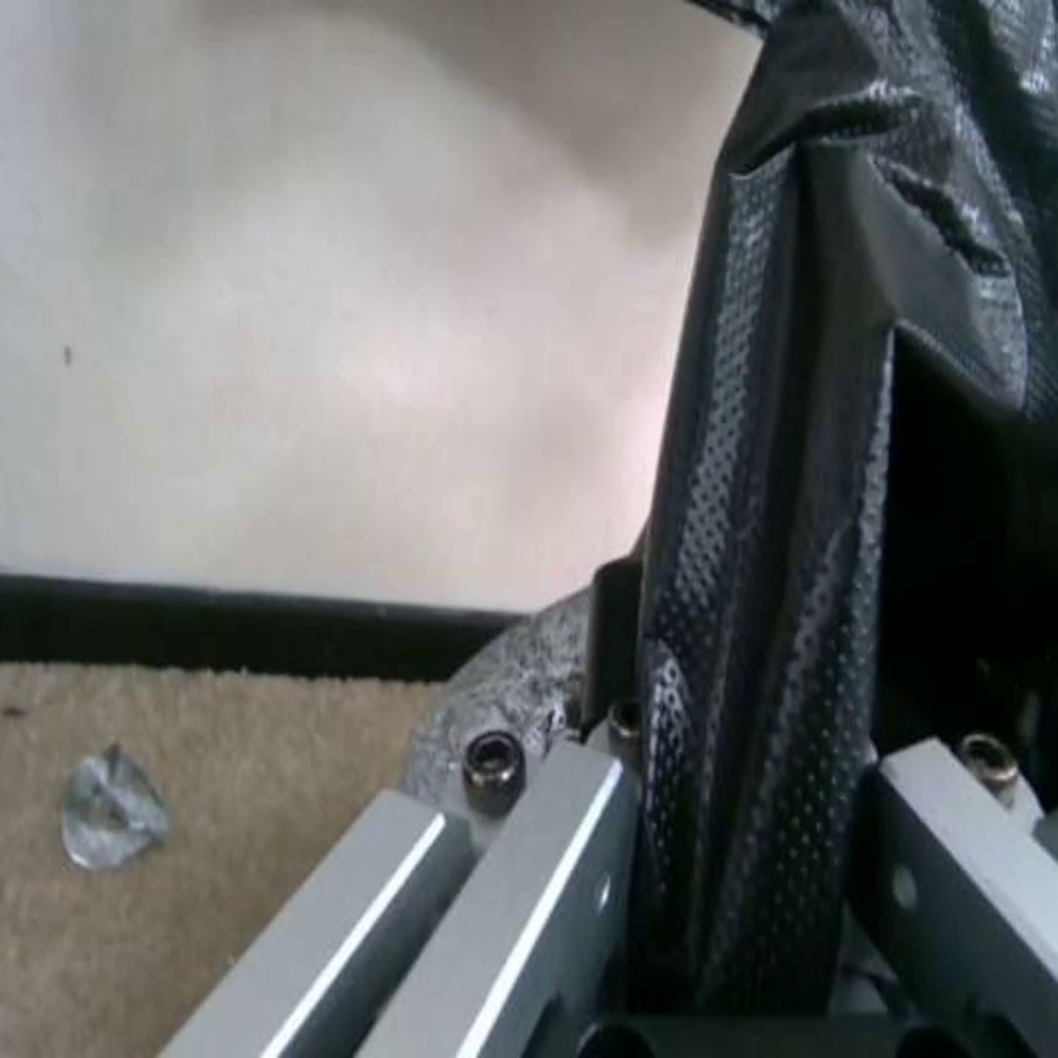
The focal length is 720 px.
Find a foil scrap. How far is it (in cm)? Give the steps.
Location: (109, 807)
Endpoints: (81, 759), (131, 859)
Span in pixels = √((131 - 81)² + (859 - 759)²) = 112 px
Actual span ≈ 6.1 cm
Depth = focal length · actual span / span in pixels = 720 · 6.1 / 112 = 39.2 cm
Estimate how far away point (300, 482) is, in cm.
42.4
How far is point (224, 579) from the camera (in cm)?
44.1
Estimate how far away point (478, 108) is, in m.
0.355
